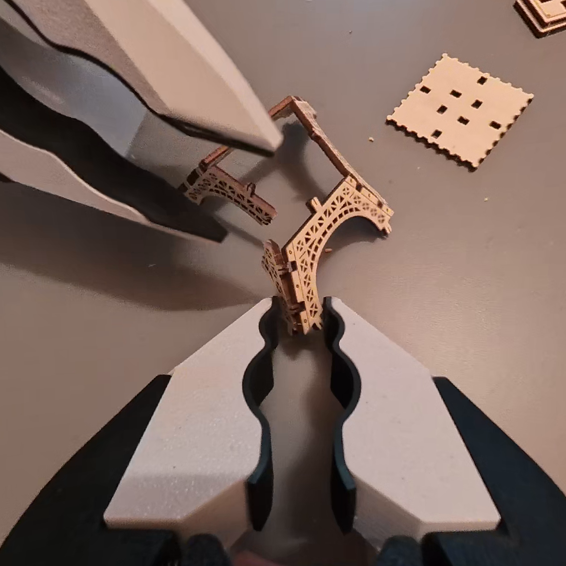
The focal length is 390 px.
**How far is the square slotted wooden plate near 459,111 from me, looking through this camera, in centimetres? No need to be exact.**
18

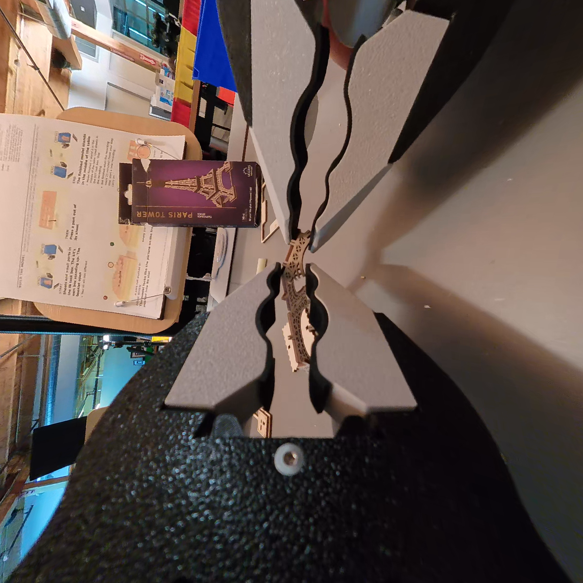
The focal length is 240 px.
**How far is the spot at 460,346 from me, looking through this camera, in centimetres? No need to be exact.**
11

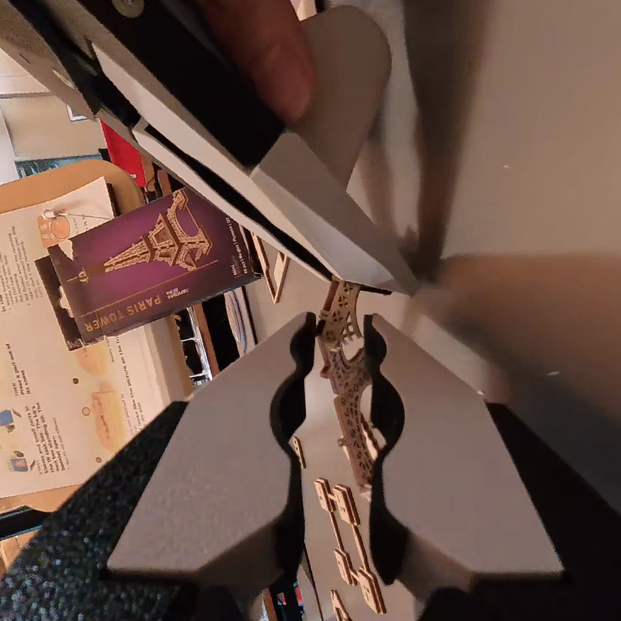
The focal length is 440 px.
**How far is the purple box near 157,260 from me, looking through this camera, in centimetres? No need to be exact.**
40

